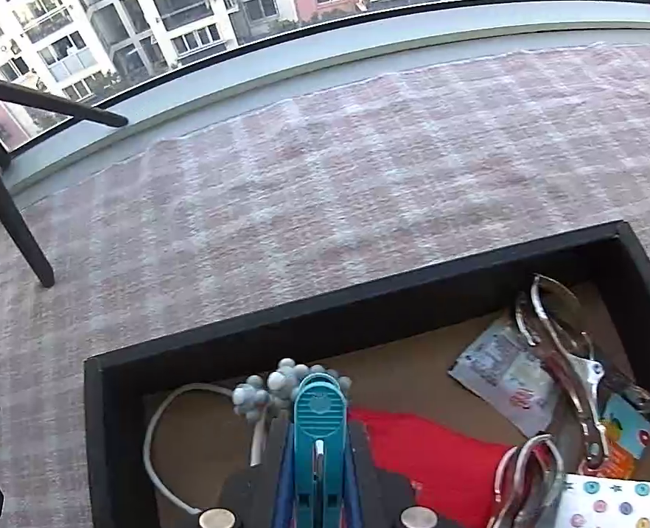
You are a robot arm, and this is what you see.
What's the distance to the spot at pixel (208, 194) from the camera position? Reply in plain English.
Looks like 13.2 inches.
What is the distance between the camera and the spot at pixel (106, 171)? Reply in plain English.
Maybe 14.8 inches.
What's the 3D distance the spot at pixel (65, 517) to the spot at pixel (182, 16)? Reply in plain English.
About 16.1 inches.
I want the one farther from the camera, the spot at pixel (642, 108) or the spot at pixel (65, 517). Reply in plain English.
The spot at pixel (642, 108), by depth.
